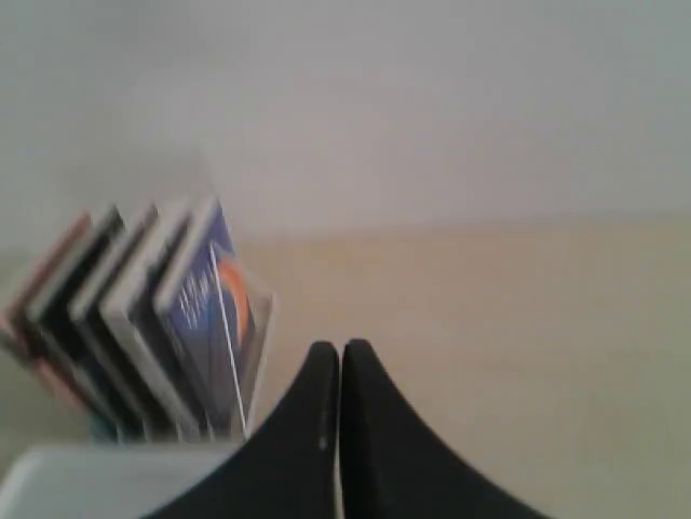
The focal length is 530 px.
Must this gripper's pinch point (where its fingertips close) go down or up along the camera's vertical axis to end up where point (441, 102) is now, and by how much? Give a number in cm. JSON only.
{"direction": "up", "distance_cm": 18.2}

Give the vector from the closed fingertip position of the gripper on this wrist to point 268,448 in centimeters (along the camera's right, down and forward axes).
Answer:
(-1.0, -0.2, -4.5)

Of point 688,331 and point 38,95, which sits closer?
point 688,331

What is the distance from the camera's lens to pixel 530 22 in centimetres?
53.8

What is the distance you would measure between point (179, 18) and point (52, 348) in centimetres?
35.0

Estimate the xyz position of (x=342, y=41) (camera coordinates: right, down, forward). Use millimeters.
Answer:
(-1, -205, 562)

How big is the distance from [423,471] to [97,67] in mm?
650

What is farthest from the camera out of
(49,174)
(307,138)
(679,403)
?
(49,174)

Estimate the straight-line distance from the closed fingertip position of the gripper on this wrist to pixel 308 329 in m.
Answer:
0.519

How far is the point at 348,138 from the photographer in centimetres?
63.3

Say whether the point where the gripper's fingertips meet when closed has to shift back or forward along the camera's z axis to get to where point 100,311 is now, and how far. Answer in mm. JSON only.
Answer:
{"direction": "forward", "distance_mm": 276}

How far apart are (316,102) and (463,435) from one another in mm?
381

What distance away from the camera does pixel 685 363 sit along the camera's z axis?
1.684ft

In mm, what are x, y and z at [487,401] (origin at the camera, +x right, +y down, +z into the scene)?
(138, 158, 513)

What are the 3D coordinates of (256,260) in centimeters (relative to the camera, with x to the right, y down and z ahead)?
(-12.6, 3.4, 76.8)

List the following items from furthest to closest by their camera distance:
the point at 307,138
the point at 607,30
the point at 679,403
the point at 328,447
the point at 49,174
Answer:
1. the point at 49,174
2. the point at 307,138
3. the point at 607,30
4. the point at 679,403
5. the point at 328,447

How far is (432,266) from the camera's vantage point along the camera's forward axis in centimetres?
68.8

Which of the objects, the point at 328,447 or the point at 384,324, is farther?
the point at 384,324

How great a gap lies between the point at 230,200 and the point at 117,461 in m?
0.335

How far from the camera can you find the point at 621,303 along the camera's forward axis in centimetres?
58.9

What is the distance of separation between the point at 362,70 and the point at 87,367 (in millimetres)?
395

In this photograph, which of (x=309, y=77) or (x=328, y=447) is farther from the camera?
(x=309, y=77)

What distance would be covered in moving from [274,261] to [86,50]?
34.6 cm

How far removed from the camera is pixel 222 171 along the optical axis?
68.0cm

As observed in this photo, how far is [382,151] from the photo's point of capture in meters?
0.640

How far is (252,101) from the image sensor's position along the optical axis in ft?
2.009

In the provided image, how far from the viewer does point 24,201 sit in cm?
75.3
